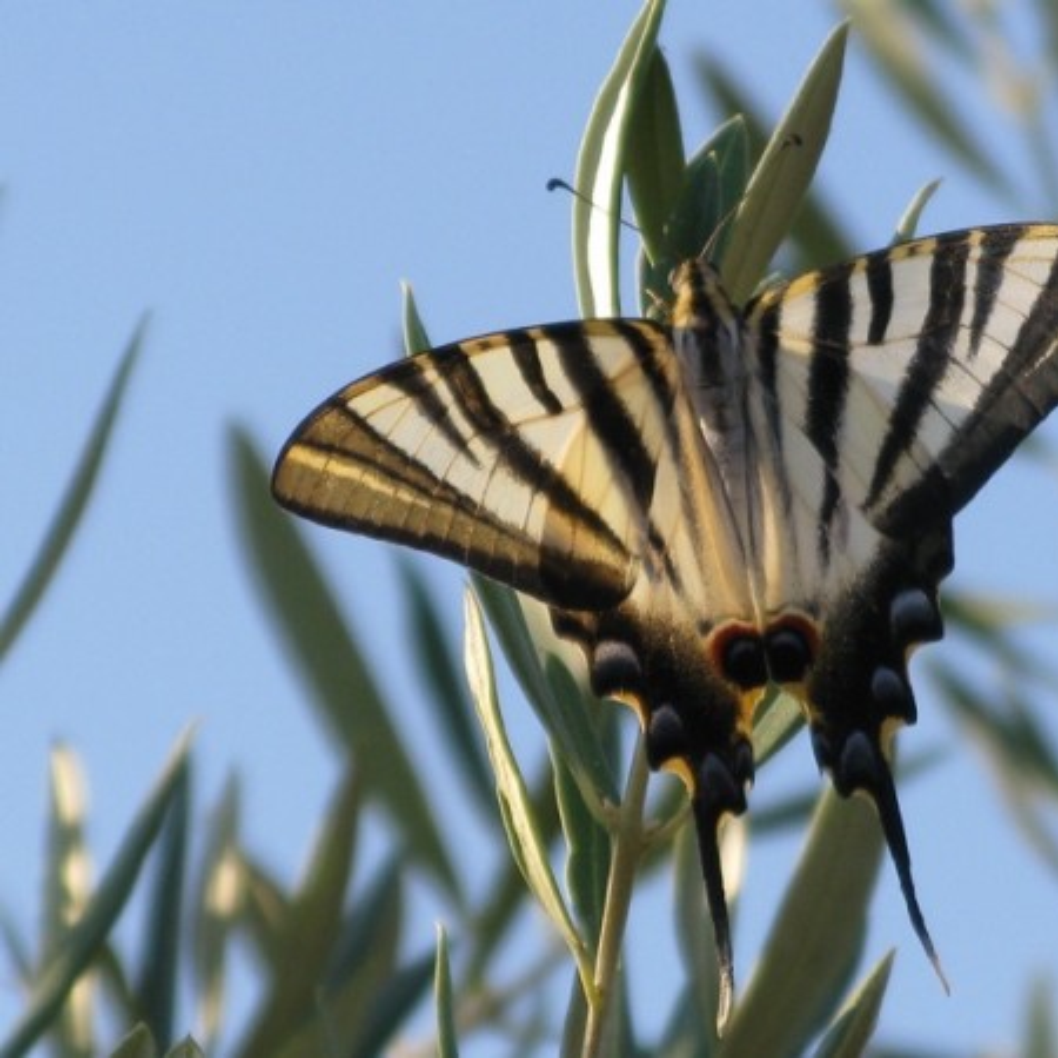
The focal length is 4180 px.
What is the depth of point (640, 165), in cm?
29.8
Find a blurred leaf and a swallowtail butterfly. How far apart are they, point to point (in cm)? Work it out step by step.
Blurred leaf: pixel (332, 659), depth ≈ 37.1 cm
Swallowtail butterfly: pixel (739, 485), depth ≈ 34.2 cm
Offset across the image ≈ 3.9 cm
Depth offset = 37.1 − 34.2 = 2.9 cm
Total distance = √(offset across the image² + depth offset²) = √(3.9² + 2.9²) = 4.9 cm
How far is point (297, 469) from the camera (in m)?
0.304
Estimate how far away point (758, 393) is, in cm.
34.3
